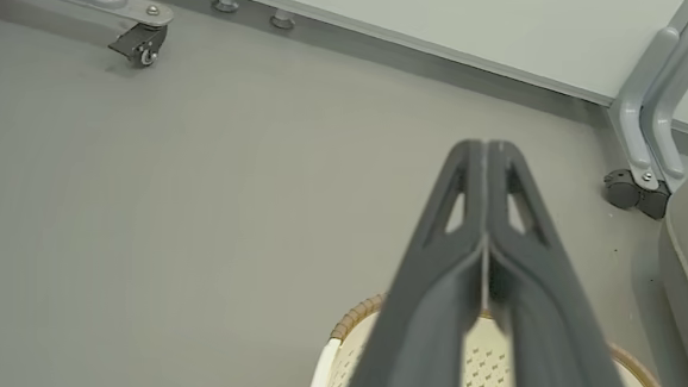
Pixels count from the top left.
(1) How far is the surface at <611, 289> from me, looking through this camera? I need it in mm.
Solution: 750 mm
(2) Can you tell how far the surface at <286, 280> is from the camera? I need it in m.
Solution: 0.664 m
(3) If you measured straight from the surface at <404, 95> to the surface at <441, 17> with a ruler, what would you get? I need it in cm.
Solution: 13.8 cm
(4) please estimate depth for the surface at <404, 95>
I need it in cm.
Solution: 92.8 cm
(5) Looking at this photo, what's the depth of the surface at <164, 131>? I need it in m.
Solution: 0.766 m
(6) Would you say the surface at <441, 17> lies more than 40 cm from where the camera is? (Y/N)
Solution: Y
